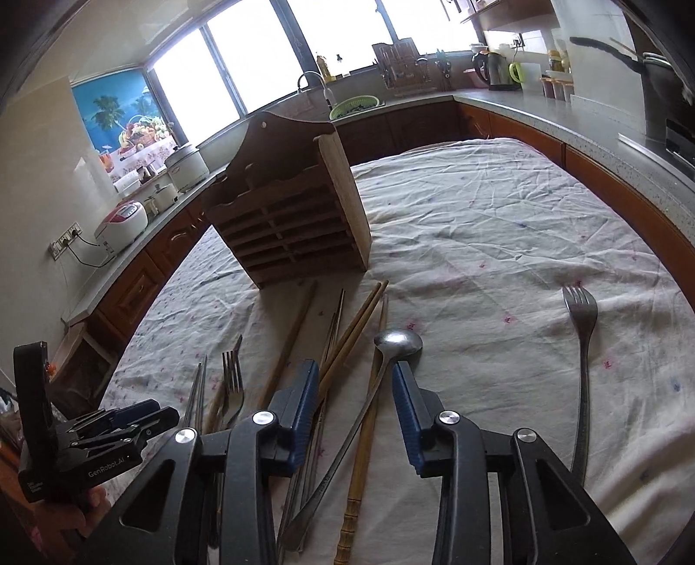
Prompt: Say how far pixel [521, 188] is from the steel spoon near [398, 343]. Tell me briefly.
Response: distance from pixel [521, 188] to the steel spoon near [398, 343] is roughly 11.1 inches

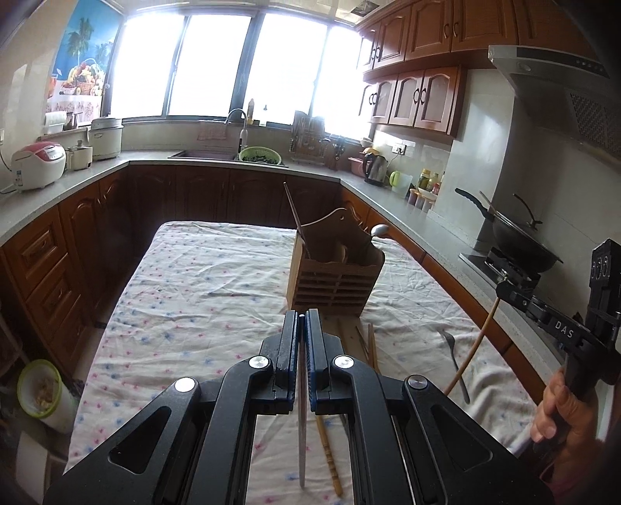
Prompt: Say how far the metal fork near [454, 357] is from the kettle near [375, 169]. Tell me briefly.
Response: distance from the metal fork near [454, 357] to the kettle near [375, 169] is roughly 58.9 inches

